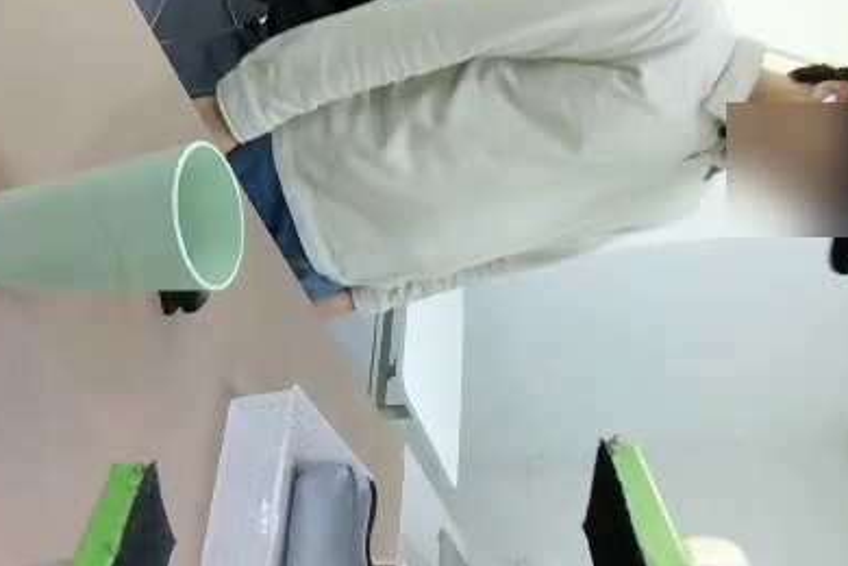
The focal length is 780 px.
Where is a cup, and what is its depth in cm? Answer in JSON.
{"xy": [111, 220], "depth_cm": 43.0}
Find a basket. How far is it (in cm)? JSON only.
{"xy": [257, 499], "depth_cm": 72.8}
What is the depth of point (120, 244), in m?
0.432
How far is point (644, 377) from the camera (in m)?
2.996
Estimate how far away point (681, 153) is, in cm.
90.9
